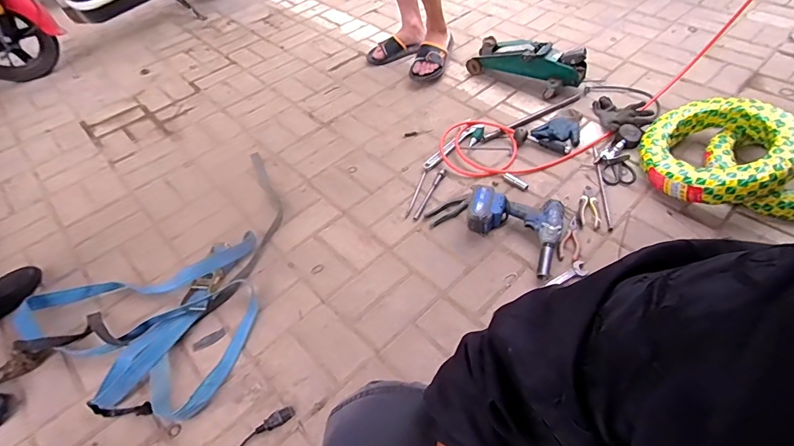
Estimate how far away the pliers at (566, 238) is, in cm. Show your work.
Opposite edges: (573, 216), (573, 262)
Physical size parallel to the image plane ~ 12.1 cm
Apparent size = 262 - 216 = 46 px
Focal length ~ 420 px
Distance = focal length * physical size / apparent size = 420 * 12.1 / 46 = 110.5 cm
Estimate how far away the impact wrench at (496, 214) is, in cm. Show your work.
Opposite edges: (467, 211), (561, 242)
Physical size parallel to the image plane ~ 25.2 cm
Apparent size = sqrt((561 - 467)**2 + (242 - 211)**2) = 99 px
Distance = focal length * physical size / apparent size = 420 * 25.2 / 99 = 106.9 cm
